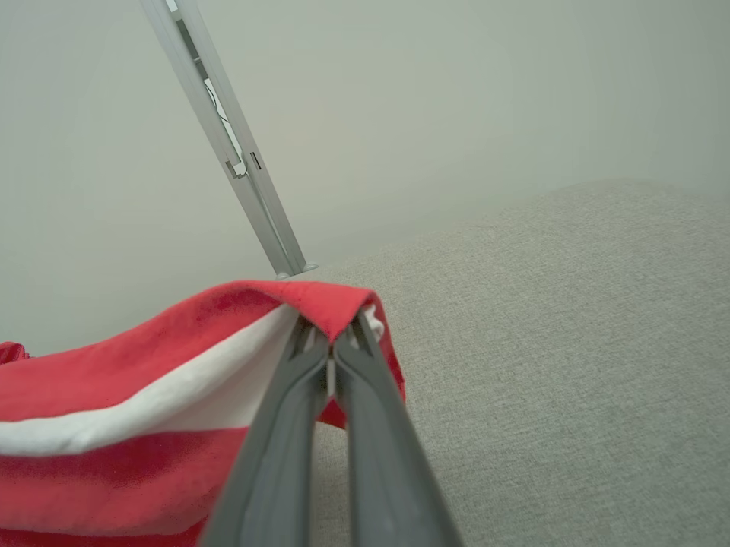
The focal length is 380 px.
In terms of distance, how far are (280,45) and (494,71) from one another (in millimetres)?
376

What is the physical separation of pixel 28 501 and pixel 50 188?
2.622 feet

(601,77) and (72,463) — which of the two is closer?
(72,463)

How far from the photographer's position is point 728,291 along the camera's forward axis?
0.29 m

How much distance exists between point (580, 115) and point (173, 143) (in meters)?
0.76

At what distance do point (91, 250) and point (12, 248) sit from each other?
0.602ft

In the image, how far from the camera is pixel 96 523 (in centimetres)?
12.8

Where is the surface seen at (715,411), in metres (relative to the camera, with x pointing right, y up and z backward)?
(0.189, -0.075, -0.219)

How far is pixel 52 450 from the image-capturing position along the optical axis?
11.2 centimetres

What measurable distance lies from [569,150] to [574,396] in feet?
2.15

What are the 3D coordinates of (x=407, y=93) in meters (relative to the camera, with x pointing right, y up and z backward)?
(0.075, 0.322, -0.682)

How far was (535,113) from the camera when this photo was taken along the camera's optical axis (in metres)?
0.72

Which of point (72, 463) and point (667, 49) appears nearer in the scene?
point (72, 463)

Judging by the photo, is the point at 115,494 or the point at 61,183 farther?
the point at 61,183

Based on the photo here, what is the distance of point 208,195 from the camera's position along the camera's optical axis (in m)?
0.73

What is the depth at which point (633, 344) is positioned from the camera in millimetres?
268

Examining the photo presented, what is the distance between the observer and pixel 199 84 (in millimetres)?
635

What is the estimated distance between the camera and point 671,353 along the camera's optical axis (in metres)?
0.26

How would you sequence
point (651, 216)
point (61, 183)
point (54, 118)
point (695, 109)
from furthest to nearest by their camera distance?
point (695, 109), point (61, 183), point (54, 118), point (651, 216)

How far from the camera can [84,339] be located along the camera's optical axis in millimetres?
855

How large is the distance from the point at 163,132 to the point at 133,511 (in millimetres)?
704

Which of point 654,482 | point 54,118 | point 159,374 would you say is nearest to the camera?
point 159,374

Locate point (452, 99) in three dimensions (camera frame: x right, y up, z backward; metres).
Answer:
(0.157, 0.313, -0.695)
